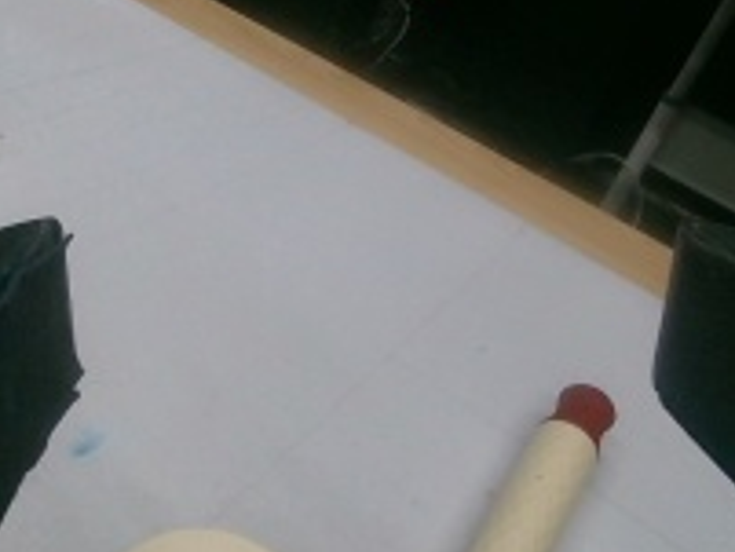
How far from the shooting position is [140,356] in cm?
28.1

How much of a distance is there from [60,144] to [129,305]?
4.51 inches

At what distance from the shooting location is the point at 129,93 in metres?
0.421

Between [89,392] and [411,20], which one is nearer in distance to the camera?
[89,392]

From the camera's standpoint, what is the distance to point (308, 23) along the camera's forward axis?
1508 mm

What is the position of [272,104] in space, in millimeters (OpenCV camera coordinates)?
(-56, -100, 457)

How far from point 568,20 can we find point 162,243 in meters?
1.545

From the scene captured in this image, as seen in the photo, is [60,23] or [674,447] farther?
[60,23]

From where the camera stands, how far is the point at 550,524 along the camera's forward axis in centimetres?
25.6

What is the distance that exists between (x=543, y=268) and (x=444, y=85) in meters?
1.678

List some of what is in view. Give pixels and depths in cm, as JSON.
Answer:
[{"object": "brush", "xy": [510, 550], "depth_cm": 24.3}]

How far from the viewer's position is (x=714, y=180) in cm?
158.9

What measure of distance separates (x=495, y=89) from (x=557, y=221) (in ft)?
4.861

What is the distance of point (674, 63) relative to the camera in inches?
60.59

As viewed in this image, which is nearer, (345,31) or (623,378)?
(623,378)

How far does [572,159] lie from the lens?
1769 millimetres

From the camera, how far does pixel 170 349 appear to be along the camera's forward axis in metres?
0.289

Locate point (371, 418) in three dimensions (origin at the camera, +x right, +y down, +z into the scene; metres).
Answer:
(0.001, 0.052, 0.293)
